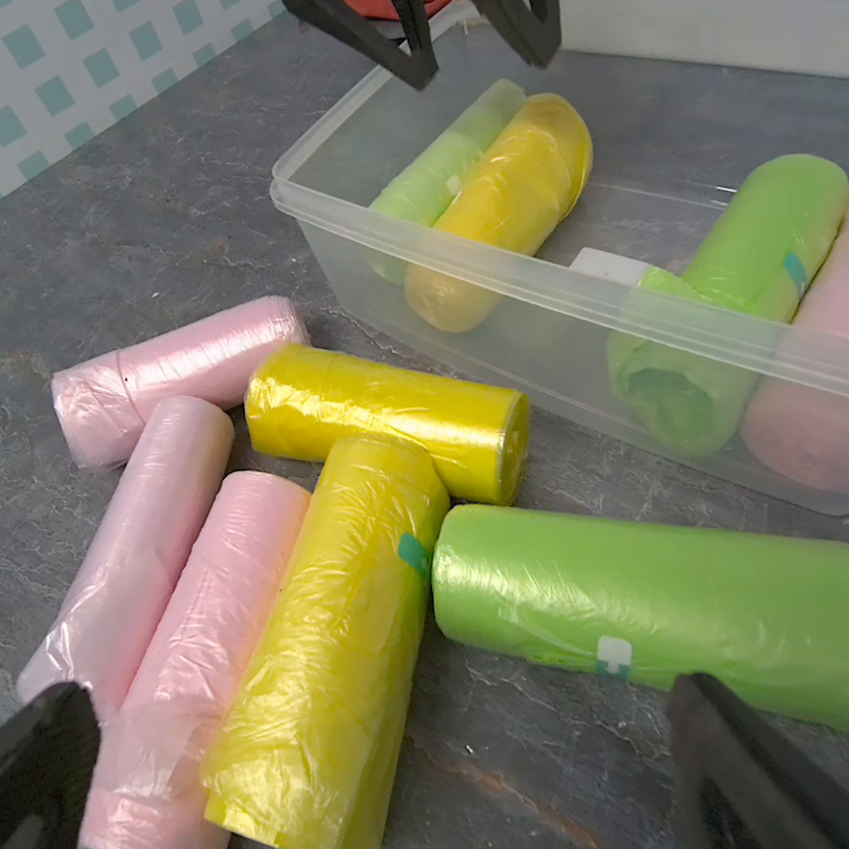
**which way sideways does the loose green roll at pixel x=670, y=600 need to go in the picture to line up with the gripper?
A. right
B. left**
B

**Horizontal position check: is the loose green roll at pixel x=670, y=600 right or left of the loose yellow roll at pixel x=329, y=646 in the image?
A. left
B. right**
B

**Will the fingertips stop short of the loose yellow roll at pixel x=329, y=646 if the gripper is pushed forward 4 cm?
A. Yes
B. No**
A

